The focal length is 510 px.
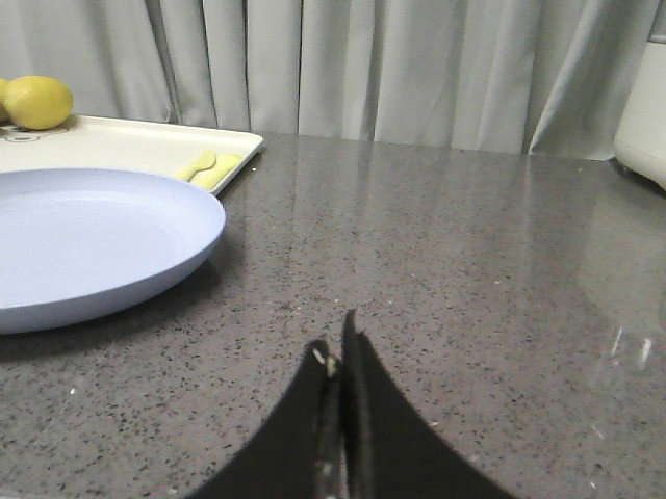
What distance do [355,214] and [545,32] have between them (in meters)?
0.414

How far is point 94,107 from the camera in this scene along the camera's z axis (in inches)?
30.09

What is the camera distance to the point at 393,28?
0.677 metres

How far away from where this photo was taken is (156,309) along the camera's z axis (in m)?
0.300

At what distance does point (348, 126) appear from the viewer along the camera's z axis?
75.5 centimetres

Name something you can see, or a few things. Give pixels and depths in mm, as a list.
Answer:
- cream-white tray (116,146): 607 mm
- pale lavender-blue plate (88,244): 371 mm

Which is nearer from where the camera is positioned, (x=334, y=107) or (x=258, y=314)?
(x=258, y=314)

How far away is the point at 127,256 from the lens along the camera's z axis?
1.177 feet

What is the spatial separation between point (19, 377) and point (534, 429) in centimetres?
23.7

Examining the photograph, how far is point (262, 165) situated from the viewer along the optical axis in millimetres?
590

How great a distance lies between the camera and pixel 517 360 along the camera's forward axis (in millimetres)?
281

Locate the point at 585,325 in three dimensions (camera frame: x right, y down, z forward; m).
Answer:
(0.158, 0.055, 0.320)

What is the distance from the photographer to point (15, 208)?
398 mm

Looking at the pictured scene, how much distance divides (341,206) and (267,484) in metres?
0.427

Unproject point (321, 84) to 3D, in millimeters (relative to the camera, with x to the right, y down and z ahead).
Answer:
(-13, -217, 728)

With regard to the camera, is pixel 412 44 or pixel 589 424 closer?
pixel 589 424

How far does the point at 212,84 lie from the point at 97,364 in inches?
22.73
